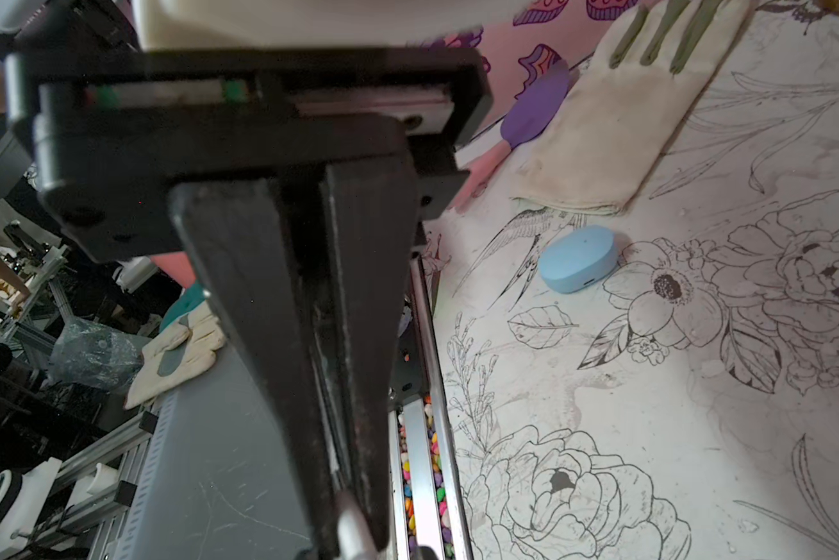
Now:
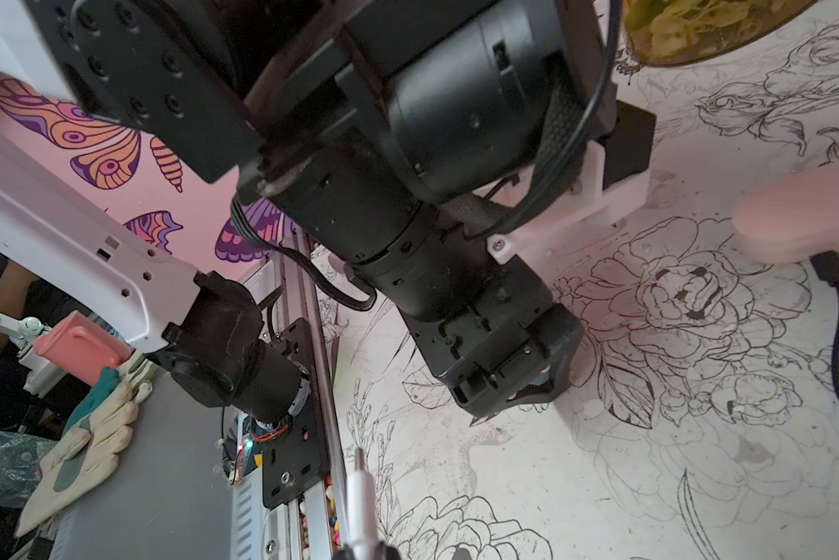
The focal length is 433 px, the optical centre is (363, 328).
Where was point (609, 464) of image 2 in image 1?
[723, 420]
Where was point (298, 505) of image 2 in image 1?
[396, 417]
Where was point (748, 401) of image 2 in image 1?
out of view
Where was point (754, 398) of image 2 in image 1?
out of view
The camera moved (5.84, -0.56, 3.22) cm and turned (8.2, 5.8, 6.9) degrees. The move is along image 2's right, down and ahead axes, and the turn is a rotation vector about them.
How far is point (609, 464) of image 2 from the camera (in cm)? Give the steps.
Match in image 1: (723, 420)
Lens distortion: small, but non-square pixels can throw off triangulation
Depth ≈ 23.4 cm
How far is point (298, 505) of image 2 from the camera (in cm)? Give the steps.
Match in image 1: (396, 417)
Lens distortion: small, but non-square pixels can throw off triangulation
Depth ≈ 36.7 cm
